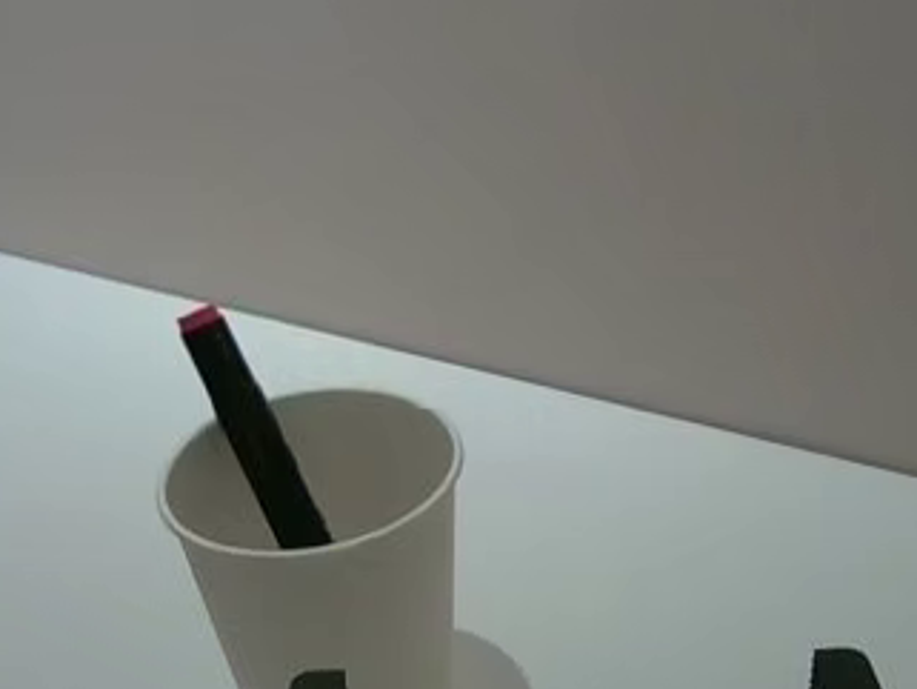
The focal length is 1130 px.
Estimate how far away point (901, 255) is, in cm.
46.7
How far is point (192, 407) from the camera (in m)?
0.585
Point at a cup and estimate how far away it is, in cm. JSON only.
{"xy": [364, 604], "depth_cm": 31.2}
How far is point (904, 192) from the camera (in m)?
0.454
